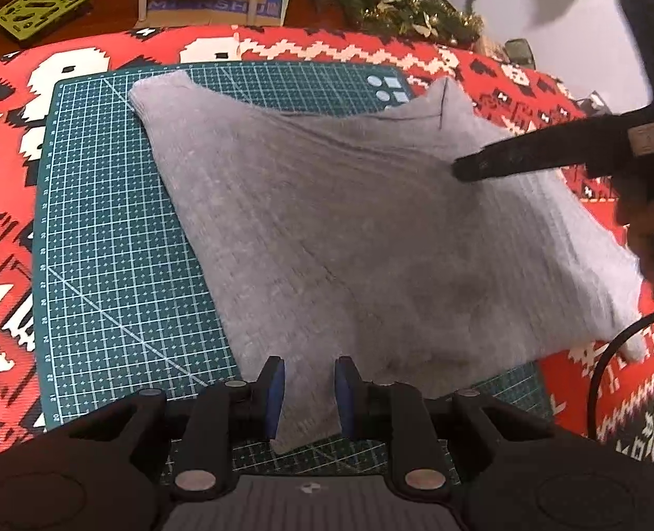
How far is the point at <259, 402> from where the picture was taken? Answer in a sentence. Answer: Along the camera's viewing axis, the point at <259, 402> is 9.6 centimeters out.
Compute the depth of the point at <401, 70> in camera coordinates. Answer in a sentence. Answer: From where the picture was taken, the point at <401, 70> is about 33.8 centimeters away.
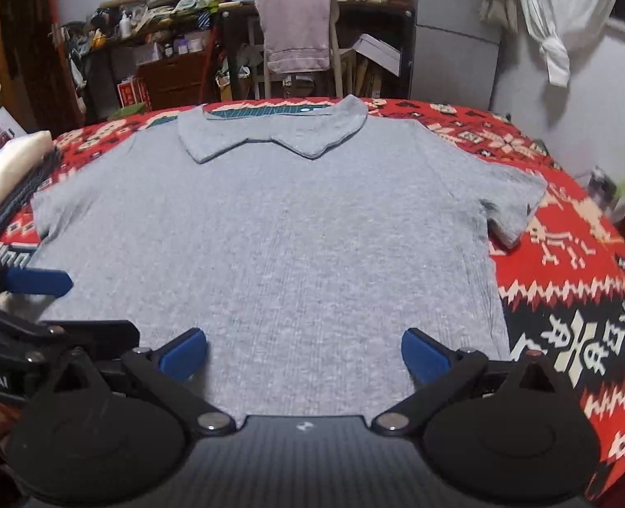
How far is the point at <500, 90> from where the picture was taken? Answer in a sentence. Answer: Along the camera's viewing axis, the point at <500, 90> is 136.9 centimeters out.
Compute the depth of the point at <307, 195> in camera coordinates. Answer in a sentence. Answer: From where the picture was taken, the point at <307, 195> is about 25.1 centimeters away.
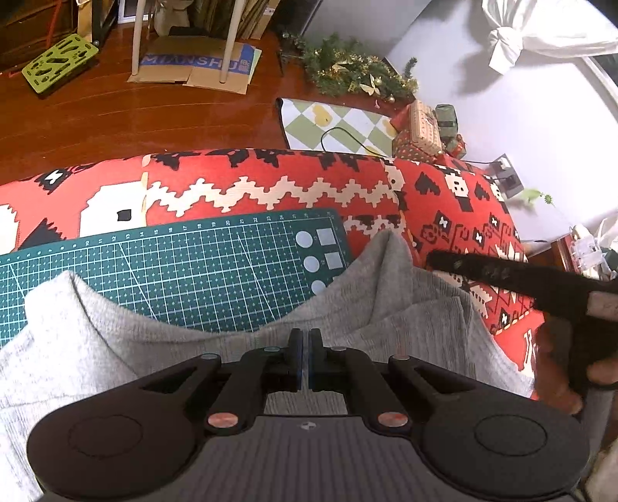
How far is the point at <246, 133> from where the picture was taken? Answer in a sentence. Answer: Along the camera's viewing axis, the point at <246, 133> is 87.6 centimeters out.
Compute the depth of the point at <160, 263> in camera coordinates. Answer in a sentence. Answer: From where the picture was taken, the point at <160, 263> is about 16.7 centimeters away.
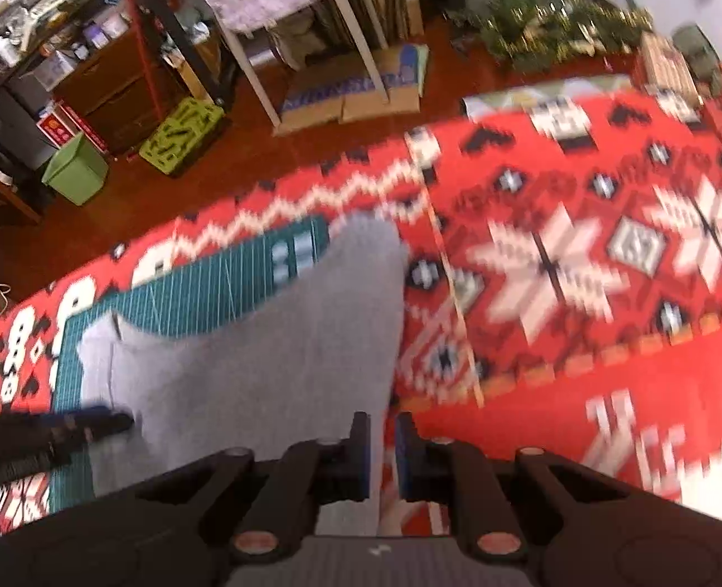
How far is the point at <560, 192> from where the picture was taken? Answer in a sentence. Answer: Along the camera's viewing axis, the point at <560, 192> is 25.8 centimeters out.
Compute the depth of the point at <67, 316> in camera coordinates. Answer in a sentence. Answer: From where the picture was taken, the point at <67, 316> is about 36.6 centimeters away.
